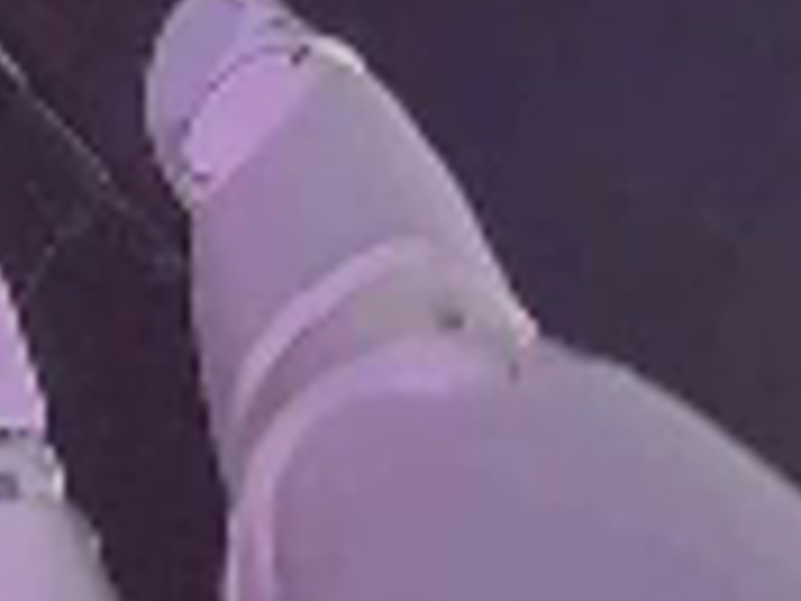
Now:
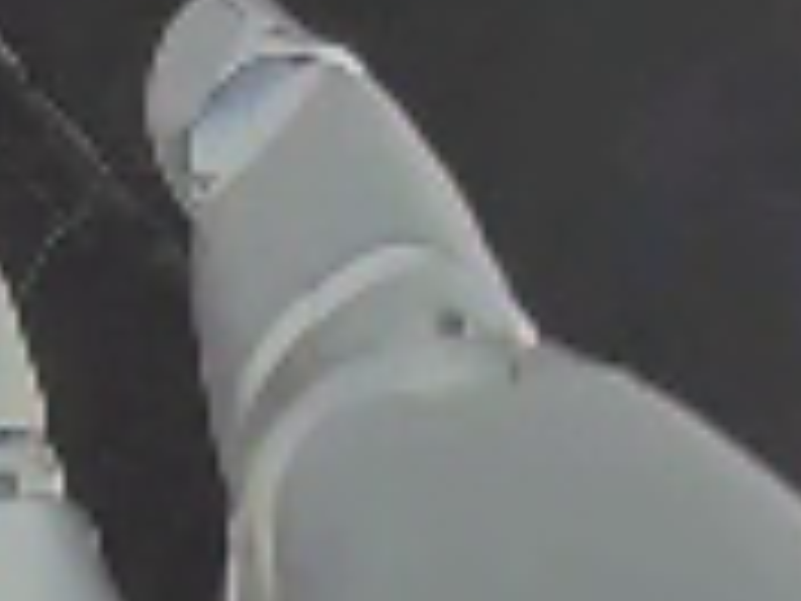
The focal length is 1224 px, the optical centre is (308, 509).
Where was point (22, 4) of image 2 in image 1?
[25, 16]
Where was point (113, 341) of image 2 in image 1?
[114, 343]
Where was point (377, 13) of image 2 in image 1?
[374, 16]
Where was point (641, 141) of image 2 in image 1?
[636, 145]
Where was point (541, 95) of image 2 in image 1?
[537, 101]
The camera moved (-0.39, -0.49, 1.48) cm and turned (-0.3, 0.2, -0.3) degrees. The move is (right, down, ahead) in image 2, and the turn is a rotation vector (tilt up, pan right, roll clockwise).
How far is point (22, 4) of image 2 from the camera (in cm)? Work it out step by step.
In image 1: (25, 16)
Lens distortion: too large to triangulate
Depth ~ 105.4 cm
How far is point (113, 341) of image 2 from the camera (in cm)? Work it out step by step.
In image 1: (114, 343)
Lens distortion: too large to triangulate
Depth ~ 104.3 cm
